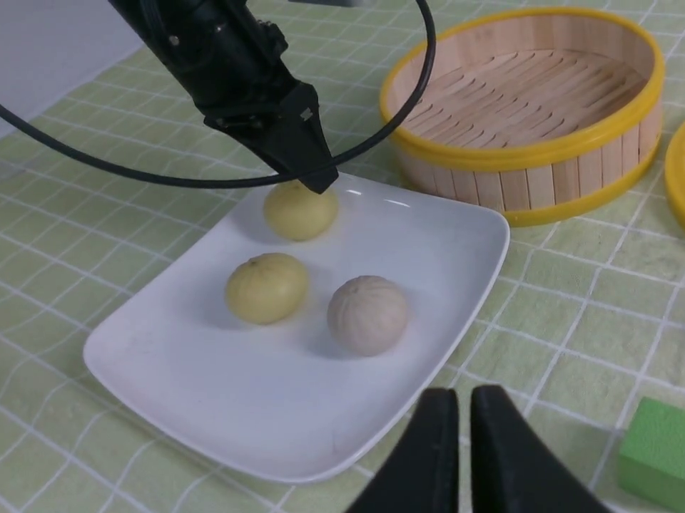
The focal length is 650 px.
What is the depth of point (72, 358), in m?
0.466
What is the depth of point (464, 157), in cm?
44.7
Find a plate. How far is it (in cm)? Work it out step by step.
Position in the image: (250, 399)
Edges: (175, 439), (444, 199)
Span in pixels = √((444 - 175)² + (439 - 199)²) = 361 px
Physical span ≈ 24.2 cm
Depth = focal length × physical span / span in pixels = 650 × 24.2 / 361 = 43.6 cm
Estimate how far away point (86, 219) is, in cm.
59.5
